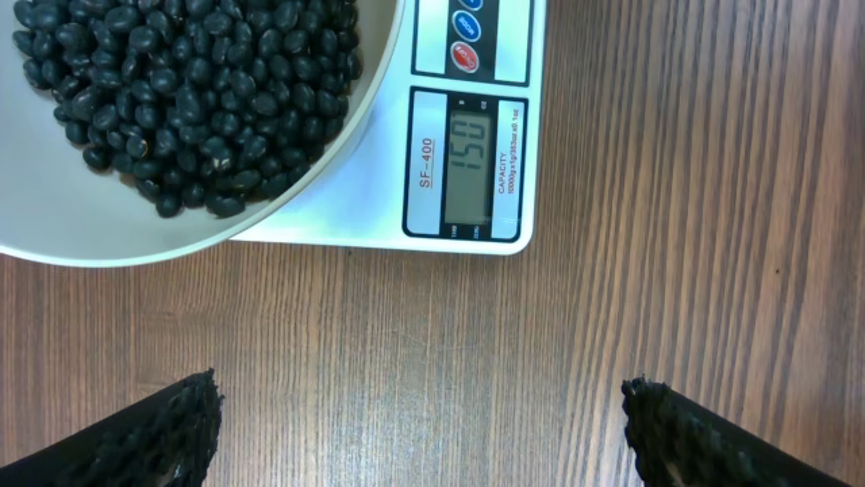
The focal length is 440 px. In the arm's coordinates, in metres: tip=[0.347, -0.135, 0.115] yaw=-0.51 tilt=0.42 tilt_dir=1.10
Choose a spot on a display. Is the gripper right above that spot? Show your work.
Display: at (466, 198)
Where the gripper would land: (435, 304)
Gap right in the image ~ 0.014 m
Gap up in the image ~ 0.053 m
Image right, in the arm's axes = (cos(yaw), sin(yaw)) = (cos(-0.51), sin(-0.51)) = (0.873, -0.488)
Image up, in the arm's axes = (-sin(yaw), cos(yaw)) = (0.488, 0.873)
Move = gap right * image right + gap up * image up = 0.014 * (0.873, -0.488) + 0.053 * (0.488, 0.873) = (0.038, 0.039) m
Goal = tip + move = (0.347, -0.135) + (0.038, 0.039) = (0.385, -0.096) m
Length of the move = sqrt(0.038**2 + 0.039**2) = 0.054 m
Lined up (within 0.02 m)? 0.054 >= 0.02, so no
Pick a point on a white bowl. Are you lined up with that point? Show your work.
White bowl: at (79, 222)
Where the gripper would land: (435, 304)
Gap right in the image ~ -0.119 m
Gap up in the image ~ 0.039 m
Image right, in the arm's axes = (cos(yaw), sin(yaw)) = (cos(-0.51), sin(-0.51)) = (0.873, -0.488)
Image up, in the arm's axes = (-sin(yaw), cos(yaw)) = (0.488, 0.873)
Move = gap right * image right + gap up * image up = -0.119 * (0.873, -0.488) + 0.039 * (0.488, 0.873) = (-0.085, 0.092) m
Goal = tip + move = (0.347, -0.135) + (-0.085, 0.092) = (0.262, -0.043) m
Length of the move = sqrt((-0.085)**2 + 0.092**2) = 0.125 m
Lined up (within 0.02 m)? 0.125 >= 0.02, so no
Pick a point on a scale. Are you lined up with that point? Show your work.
Scale: at (430, 191)
Where the gripper would land: (435, 304)
Gap right in the image ~ -0.003 m
Gap up in the image ~ 0.054 m
Image right, in the arm's axes = (cos(yaw), sin(yaw)) = (cos(-0.51), sin(-0.51)) = (0.873, -0.488)
Image up, in the arm's axes = (-sin(yaw), cos(yaw)) = (0.488, 0.873)
Move = gap right * image right + gap up * image up = -0.003 * (0.873, -0.488) + 0.054 * (0.488, 0.873) = (0.024, 0.049) m
Goal = tip + move = (0.347, -0.135) + (0.024, 0.049) = (0.371, -0.086) m
Length of the move = sqrt(0.024**2 + 0.049**2) = 0.055 m
Lined up (within 0.02 m)? 0.055 >= 0.02, so no
